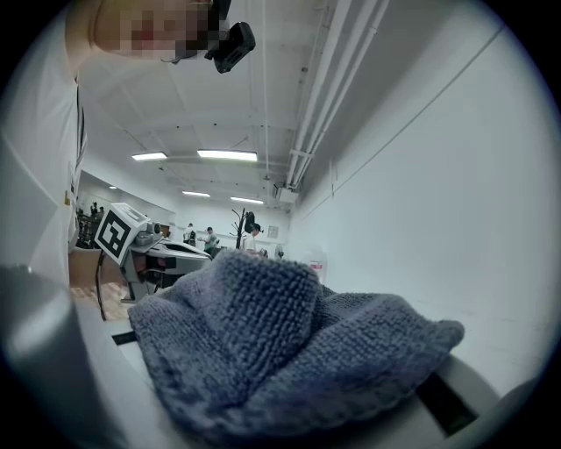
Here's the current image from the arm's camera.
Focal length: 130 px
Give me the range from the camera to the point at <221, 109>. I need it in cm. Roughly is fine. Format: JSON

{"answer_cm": 198}

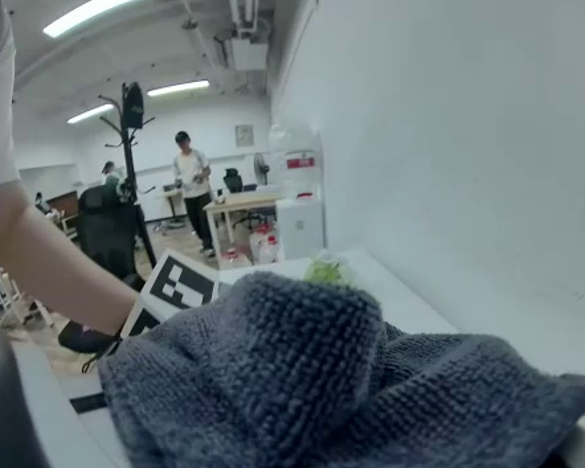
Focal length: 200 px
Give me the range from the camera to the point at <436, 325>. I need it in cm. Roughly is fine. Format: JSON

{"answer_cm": 35}

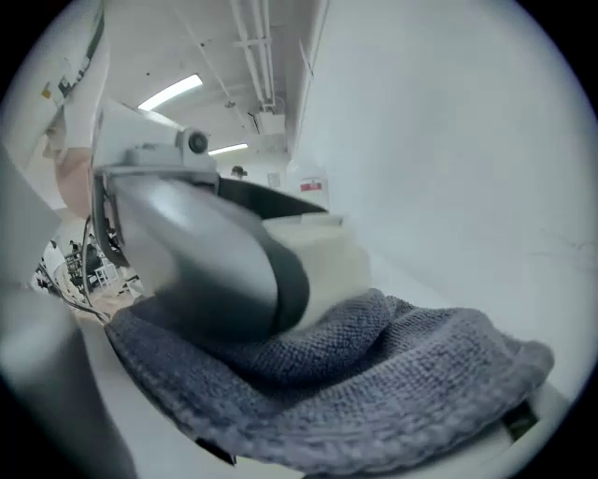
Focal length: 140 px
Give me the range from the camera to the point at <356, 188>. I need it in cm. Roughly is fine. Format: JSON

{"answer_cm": 63}

